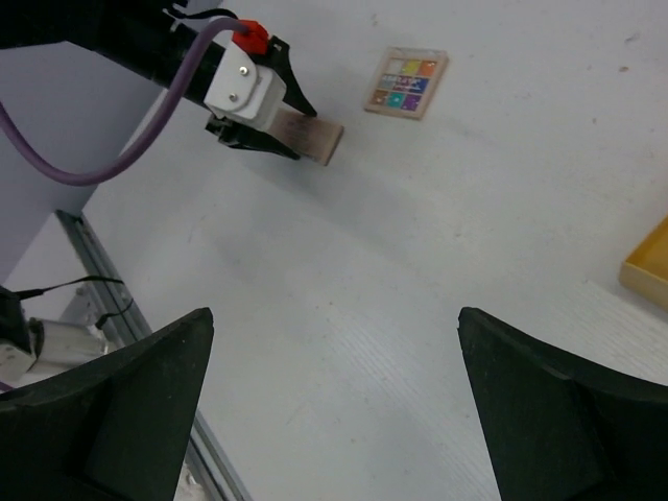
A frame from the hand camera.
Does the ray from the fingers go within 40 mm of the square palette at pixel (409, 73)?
Nope.
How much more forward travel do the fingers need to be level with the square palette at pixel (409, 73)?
Approximately 331 mm.
